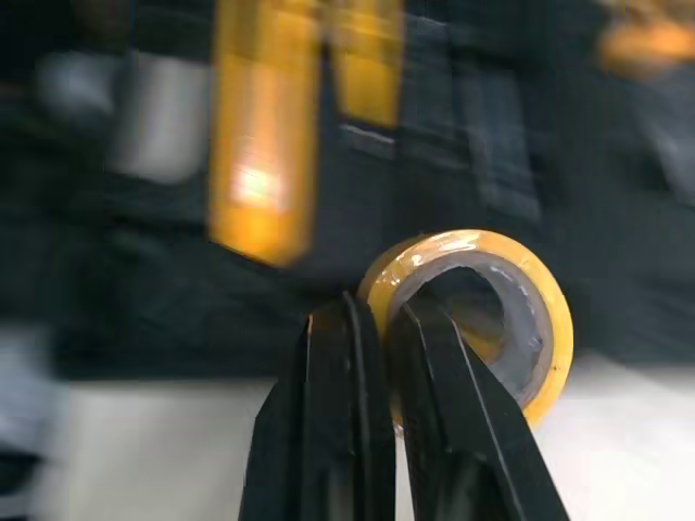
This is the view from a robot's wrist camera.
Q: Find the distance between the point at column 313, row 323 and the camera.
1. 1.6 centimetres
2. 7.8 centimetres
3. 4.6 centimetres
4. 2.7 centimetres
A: 2
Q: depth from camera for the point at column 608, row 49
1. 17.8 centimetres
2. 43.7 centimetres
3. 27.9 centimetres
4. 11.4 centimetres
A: 1
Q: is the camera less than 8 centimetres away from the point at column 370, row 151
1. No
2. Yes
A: 1
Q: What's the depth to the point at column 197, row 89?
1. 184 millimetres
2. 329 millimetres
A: 1
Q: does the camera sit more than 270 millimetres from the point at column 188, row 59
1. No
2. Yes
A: 1
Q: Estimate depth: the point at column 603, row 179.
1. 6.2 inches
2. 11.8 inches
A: 1
